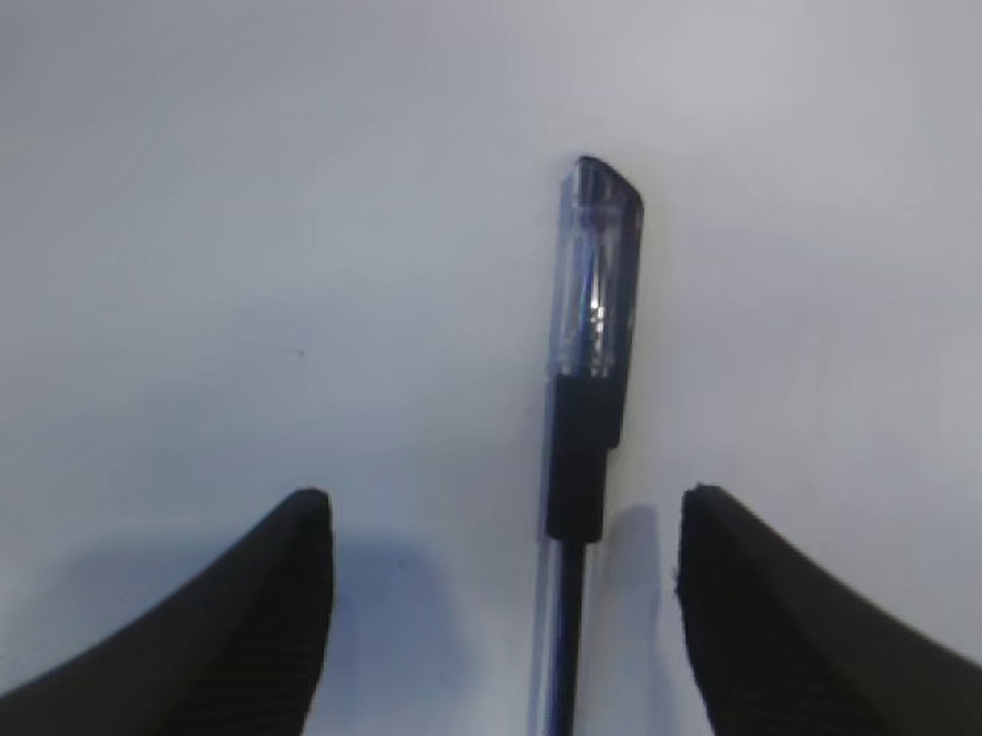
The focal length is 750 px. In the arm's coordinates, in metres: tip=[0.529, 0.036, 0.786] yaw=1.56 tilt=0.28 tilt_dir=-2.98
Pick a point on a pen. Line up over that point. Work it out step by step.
Pen: at (582, 460)
Spot straight below the gripper: (510, 504)
Error right in the picture ≈ 0.013 m
Error up in the picture ≈ 0.009 m
Picture right, in the arm's axes = (cos(yaw), sin(yaw)) = (cos(1.56), sin(1.56)) = (0.011, 1.000)
Picture up, in the arm's axes = (-sin(yaw), cos(yaw)) = (-1.000, 0.011)
Move = error right × picture right + error up × picture up = 0.013 × (0.011, 1.000) + 0.009 × (-1.000, 0.011) = (-0.009, 0.013) m
Goal = tip + move = (0.529, 0.036) + (-0.009, 0.013) = (0.520, 0.049) m
Length of the move = √((-0.009)² + 0.013²) = 0.016 m
Lined up before moving (within 0.02 m)? 0.016 < 0.02, so yes
